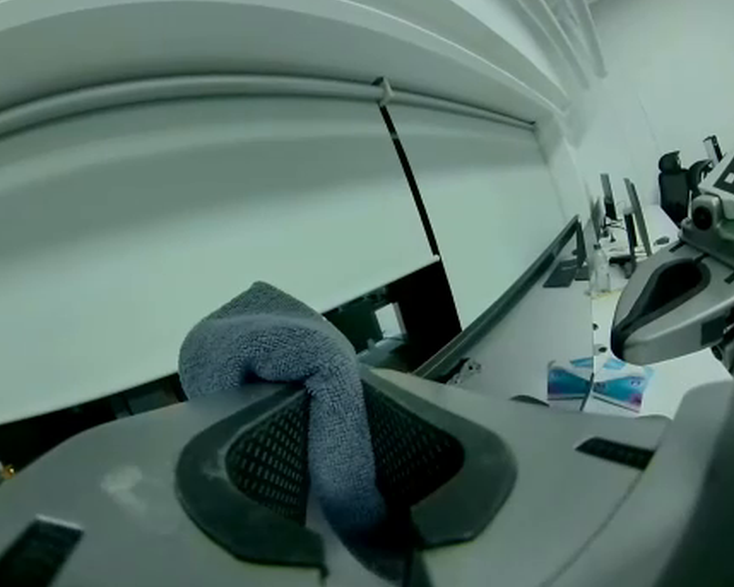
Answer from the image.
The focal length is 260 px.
**Okay, point (339, 195) versus point (507, 242): which one's closer to the camera? Answer in a sentence.**
Point (339, 195) sits closer.

**Please determine whether point (117, 314) is closer to the camera than point (459, 108).**
Yes.

**Find the depth of point (147, 302). Measure in m. Tell me briefly.**
0.370 m from the camera.

**Distance between point (339, 195) and point (165, 257) please
Measure in m. Tell me briefly.**
Close to 0.422 m.

**Depth comparison between point (165, 257) and point (348, 254): which is farther? Tell me briefly.**
Probably point (348, 254).

**I need the actual distance from point (147, 302) to point (348, 254), not the on-screen one. Measure in m. Tell me briefly.**
Just about 0.443 m.

